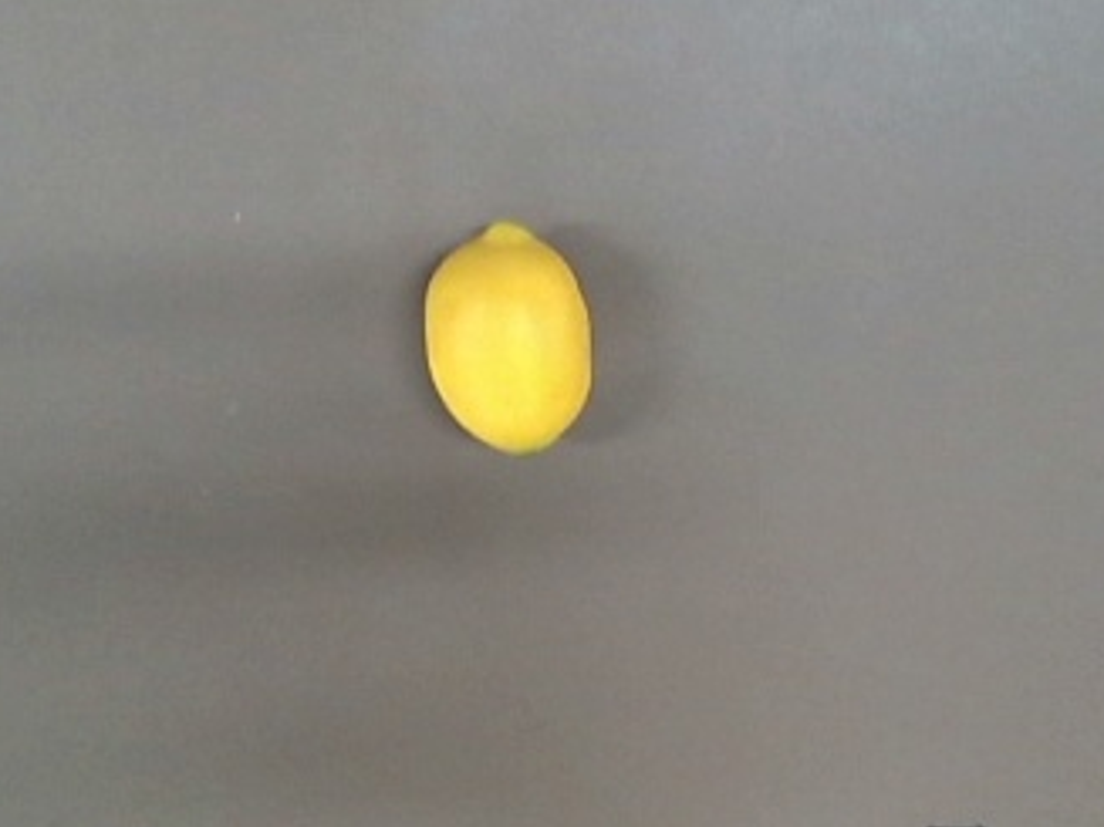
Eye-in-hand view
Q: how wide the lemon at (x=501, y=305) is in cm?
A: 6.2 centimeters
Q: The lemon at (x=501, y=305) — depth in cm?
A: 49.0 centimeters
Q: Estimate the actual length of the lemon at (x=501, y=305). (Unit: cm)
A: 8.8 centimeters
